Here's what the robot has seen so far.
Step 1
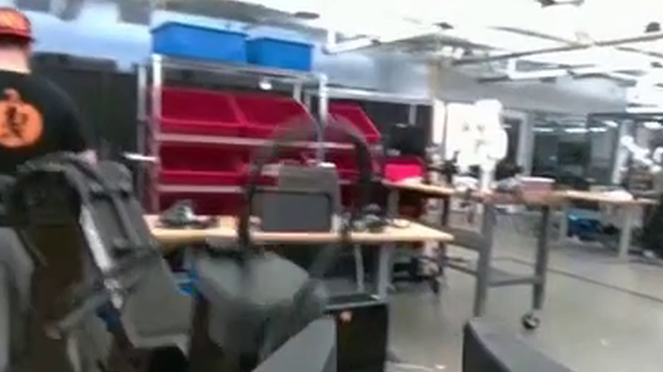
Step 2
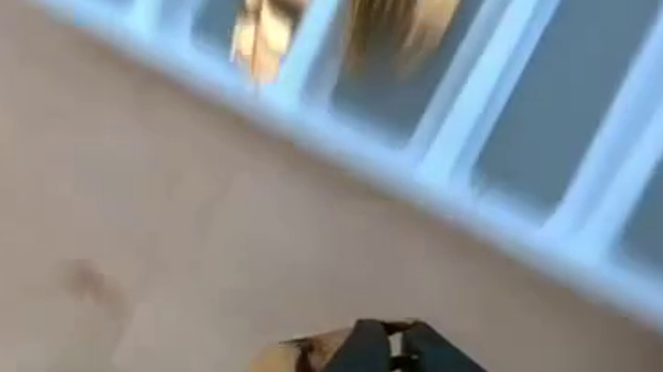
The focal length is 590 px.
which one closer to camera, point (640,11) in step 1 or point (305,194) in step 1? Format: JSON {"answer": "point (305,194) in step 1"}
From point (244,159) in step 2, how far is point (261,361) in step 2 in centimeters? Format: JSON {"answer_cm": 8}
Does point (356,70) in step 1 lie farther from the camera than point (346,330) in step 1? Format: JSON {"answer": true}
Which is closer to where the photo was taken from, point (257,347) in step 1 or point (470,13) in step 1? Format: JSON {"answer": "point (257,347) in step 1"}
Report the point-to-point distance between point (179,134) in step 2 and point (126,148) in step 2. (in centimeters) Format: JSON {"answer_cm": 2}
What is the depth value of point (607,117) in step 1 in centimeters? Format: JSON {"answer_cm": 624}
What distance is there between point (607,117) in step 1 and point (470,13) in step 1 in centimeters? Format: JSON {"answer_cm": 193}
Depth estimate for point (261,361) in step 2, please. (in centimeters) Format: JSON {"answer_cm": 22}
